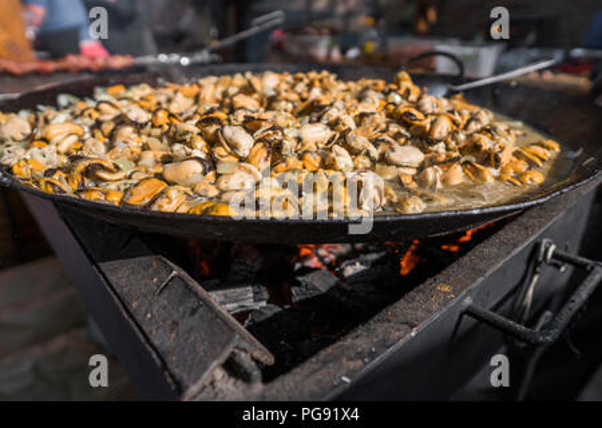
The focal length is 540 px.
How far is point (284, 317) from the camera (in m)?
0.596
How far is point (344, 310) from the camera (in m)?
0.632
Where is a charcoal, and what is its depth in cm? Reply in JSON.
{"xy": [240, 297], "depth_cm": 61.6}
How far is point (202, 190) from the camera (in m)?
0.550
